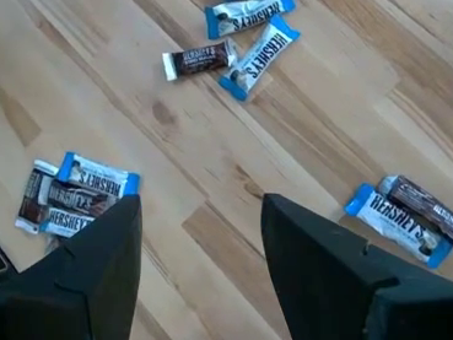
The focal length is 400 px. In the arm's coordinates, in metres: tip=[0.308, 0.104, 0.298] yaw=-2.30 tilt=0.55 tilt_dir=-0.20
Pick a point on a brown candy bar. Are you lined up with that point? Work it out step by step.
Brown candy bar: pixel (215, 57)
Where the gripper would land: (271, 190)
Gap right in the image ~ -0.053 m
Gap up in the image ~ 0.139 m
Image right, in the arm's axes = (cos(yaw), sin(yaw)) = (cos(-2.30), sin(-2.30)) = (-0.666, -0.746)
Image up, in the arm's axes = (-sin(yaw), cos(yaw)) = (0.746, -0.666)
Move = gap right * image right + gap up * image up = -0.053 * (-0.666, -0.746) + 0.139 * (0.746, -0.666) = (0.139, -0.053) m
Goal = tip + move = (0.308, 0.104) + (0.139, -0.053) = (0.447, 0.051) m
Distance to move = sqrt(0.139**2 + (-0.053)**2) = 0.149 m
Lined up (within 0.02 m)? 0.149 >= 0.02, so no
